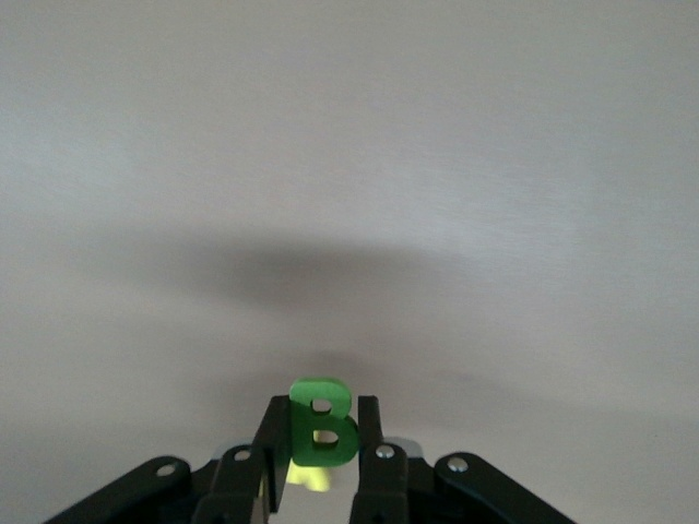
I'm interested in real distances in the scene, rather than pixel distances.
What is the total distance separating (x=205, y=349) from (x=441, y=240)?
0.462 feet

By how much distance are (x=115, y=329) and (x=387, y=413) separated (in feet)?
0.518

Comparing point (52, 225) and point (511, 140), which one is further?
point (52, 225)

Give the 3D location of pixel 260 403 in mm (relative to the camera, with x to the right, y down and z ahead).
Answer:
(-50, 76, 231)

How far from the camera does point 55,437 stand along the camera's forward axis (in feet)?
0.789

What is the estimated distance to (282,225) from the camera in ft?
0.743

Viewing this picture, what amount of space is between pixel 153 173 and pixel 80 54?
78mm

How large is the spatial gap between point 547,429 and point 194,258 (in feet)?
0.686

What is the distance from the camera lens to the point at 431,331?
222mm

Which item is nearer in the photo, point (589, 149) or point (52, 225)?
point (589, 149)

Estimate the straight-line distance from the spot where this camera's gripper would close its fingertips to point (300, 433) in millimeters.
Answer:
22

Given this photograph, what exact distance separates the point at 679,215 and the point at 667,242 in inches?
0.58

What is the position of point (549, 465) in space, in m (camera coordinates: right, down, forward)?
(0.104, 0.106, 0.220)

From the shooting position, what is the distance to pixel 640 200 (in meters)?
0.212

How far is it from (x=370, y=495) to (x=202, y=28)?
0.238m

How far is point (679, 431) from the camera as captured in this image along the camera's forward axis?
0.704ft

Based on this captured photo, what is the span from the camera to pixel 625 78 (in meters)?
0.210

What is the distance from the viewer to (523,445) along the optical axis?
0.725 feet

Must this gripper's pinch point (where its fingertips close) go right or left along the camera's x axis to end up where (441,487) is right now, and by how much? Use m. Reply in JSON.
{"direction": "right", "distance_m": 0.033}

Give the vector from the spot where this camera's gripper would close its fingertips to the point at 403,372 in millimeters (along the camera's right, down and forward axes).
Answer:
(38, -2, 60)

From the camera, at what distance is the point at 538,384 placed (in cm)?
21.9

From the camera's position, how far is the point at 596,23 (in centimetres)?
21.0

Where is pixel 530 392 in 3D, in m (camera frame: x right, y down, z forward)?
(0.093, 0.067, 0.220)

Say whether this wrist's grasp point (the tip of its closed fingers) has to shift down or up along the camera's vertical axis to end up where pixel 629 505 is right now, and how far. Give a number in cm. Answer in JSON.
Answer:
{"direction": "down", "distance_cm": 6.6}
